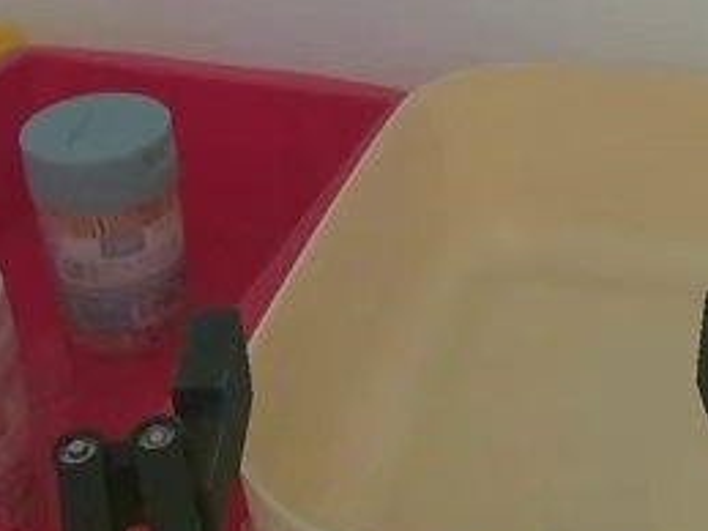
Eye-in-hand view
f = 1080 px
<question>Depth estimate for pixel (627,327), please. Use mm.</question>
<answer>About 380 millimetres.</answer>
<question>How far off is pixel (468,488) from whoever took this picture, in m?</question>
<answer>About 0.331 metres.</answer>
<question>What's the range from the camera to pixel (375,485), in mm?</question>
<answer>About 333 millimetres.</answer>
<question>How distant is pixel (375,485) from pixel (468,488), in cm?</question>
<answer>About 2.8 centimetres.</answer>
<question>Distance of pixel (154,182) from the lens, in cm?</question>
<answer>About 35.6 centimetres.</answer>
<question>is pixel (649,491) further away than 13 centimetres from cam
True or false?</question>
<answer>True.</answer>
